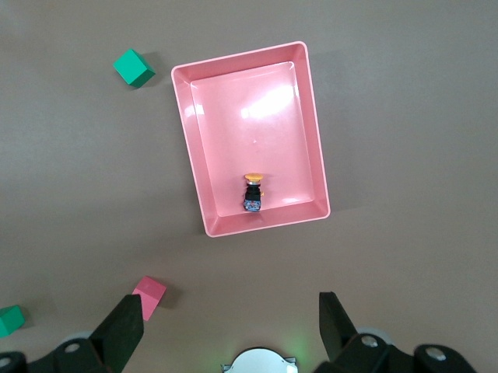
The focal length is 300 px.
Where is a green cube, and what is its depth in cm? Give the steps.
Position in the image: (132, 66)
Edges: (123, 78), (144, 59)
Apparent size = √((144 - 123)² + (78 - 59)²) = 28 px
Physical size ≈ 5.5 cm
Depth = focal length × physical size / apparent size = 300 × 5.5 / 28 = 58.9 cm
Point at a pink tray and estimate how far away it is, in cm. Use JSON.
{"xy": [246, 104], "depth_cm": 62.5}
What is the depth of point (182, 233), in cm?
68.6
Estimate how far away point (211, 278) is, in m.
0.707
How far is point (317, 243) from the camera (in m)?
0.683
